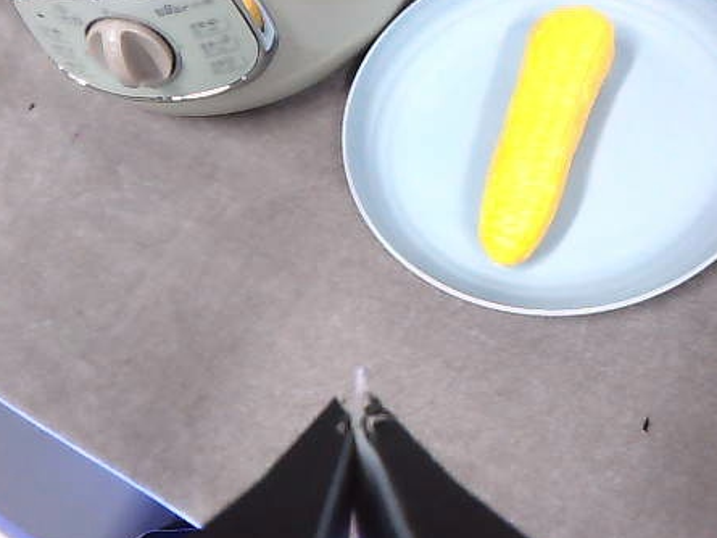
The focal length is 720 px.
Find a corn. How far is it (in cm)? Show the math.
Position in the image: (545, 129)
Endpoints: (499, 262), (584, 7)
Apparent size = √((584 - 499)² + (262 - 7)²) = 269 px
Actual size ≈ 13.1 cm
Distance = focal length × actual size / apparent size = 720 × 13.1 / 269 = 35.1 cm
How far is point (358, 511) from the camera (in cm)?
11.4
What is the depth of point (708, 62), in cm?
35.9
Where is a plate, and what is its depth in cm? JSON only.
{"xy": [698, 163], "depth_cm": 34.5}
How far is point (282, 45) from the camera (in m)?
0.353
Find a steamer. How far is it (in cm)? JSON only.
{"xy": [184, 2], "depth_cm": 31.3}
